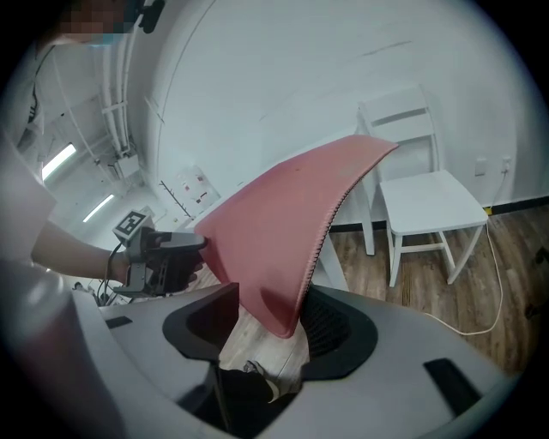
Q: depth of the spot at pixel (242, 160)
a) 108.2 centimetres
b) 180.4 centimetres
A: a) 108.2 centimetres
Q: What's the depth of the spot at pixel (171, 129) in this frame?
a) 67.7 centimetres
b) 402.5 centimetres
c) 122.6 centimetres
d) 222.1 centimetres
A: c) 122.6 centimetres
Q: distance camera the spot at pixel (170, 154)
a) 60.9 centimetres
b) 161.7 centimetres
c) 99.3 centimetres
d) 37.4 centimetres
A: b) 161.7 centimetres
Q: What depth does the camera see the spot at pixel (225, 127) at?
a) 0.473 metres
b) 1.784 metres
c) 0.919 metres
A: c) 0.919 metres
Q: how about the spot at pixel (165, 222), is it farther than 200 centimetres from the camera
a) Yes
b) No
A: a) Yes
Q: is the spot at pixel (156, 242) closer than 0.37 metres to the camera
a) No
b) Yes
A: b) Yes
